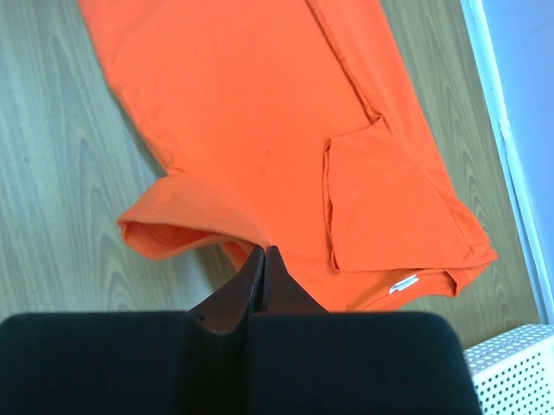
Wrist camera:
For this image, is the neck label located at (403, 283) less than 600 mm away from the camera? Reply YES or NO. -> YES.
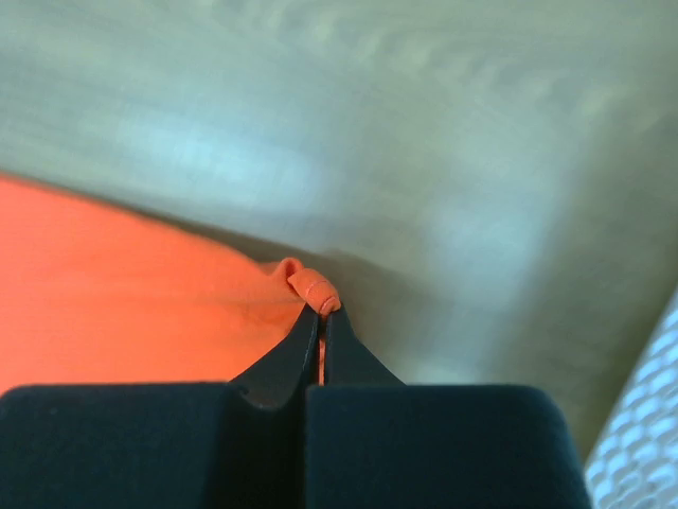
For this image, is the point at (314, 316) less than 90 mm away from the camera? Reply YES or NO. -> NO.
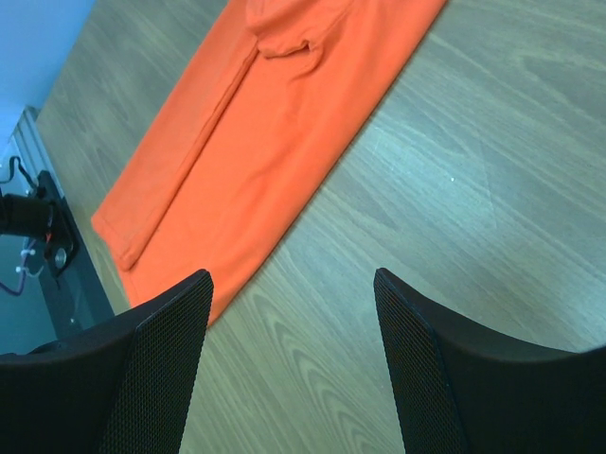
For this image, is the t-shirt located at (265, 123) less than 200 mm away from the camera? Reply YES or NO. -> NO.
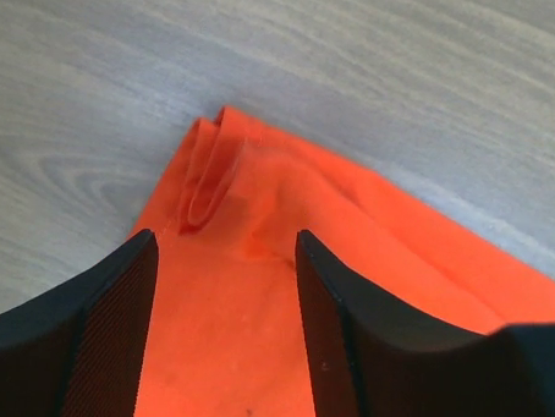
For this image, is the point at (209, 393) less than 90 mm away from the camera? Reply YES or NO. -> NO.
